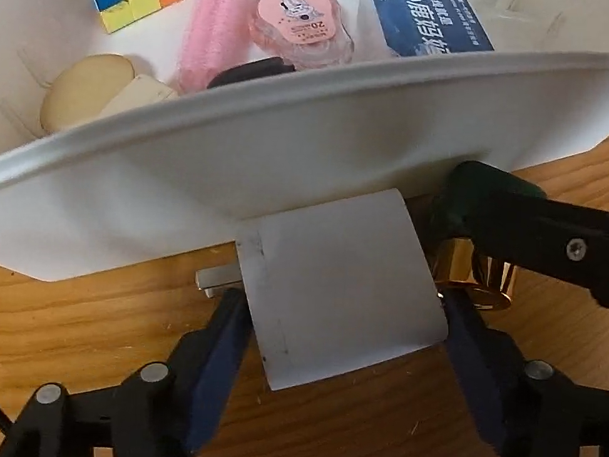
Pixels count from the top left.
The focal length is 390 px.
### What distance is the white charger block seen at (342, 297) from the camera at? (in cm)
approx. 10.9 centimeters

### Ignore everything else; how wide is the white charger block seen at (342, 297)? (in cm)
approx. 5.4 centimeters

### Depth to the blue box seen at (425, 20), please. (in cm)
approx. 16.0 centimeters

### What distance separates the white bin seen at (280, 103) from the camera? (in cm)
approx. 6.9 centimeters

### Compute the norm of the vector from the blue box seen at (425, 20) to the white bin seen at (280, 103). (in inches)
approx. 4.8 inches

